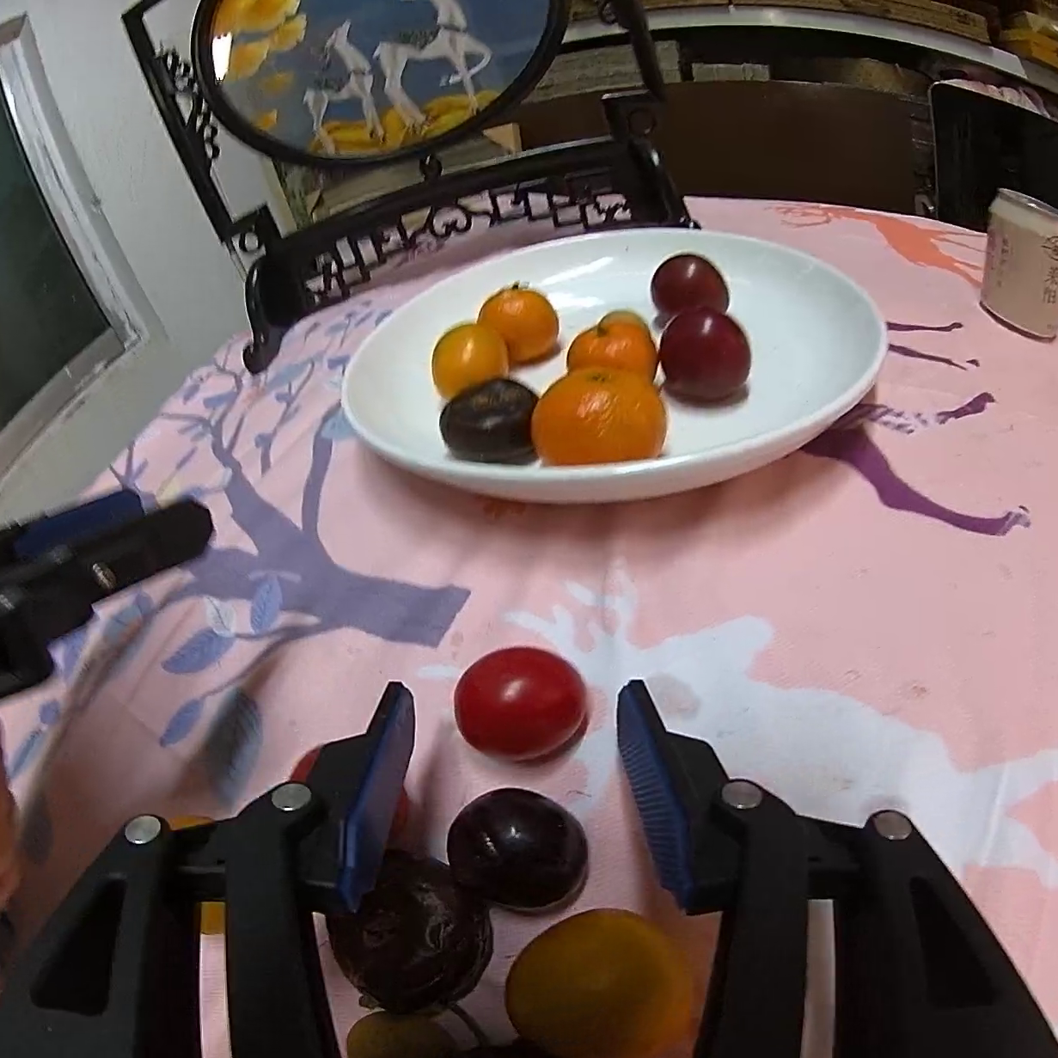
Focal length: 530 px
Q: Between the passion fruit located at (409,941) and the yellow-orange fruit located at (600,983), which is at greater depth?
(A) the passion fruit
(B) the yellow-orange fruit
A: (A)
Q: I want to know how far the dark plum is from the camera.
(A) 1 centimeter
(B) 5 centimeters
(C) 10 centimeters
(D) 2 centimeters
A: (C)
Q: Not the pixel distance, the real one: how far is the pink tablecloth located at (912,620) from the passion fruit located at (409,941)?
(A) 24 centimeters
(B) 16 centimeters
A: (B)
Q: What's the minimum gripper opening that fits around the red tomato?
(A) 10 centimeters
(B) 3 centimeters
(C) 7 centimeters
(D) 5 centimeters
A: (B)
